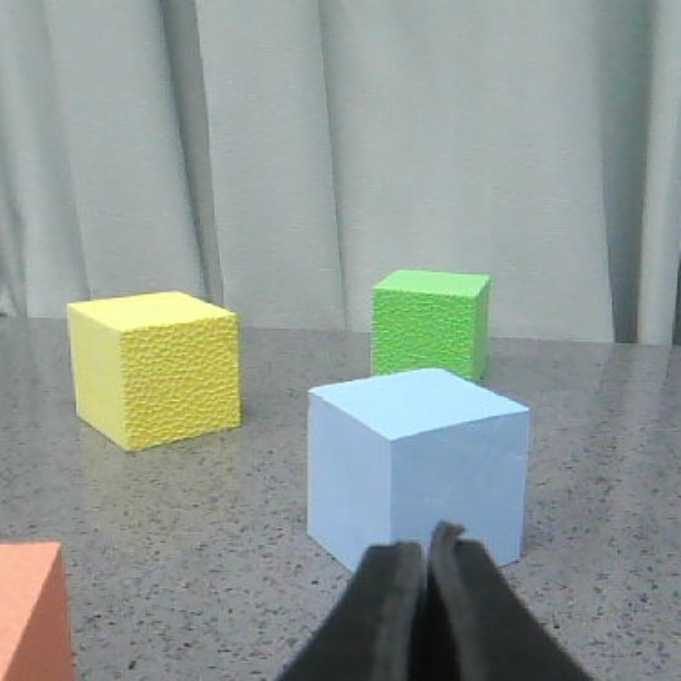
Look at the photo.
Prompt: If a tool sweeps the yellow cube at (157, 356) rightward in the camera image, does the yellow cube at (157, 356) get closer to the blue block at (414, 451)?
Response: Yes.

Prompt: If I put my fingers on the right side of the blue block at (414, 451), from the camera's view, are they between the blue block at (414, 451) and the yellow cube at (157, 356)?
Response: No.

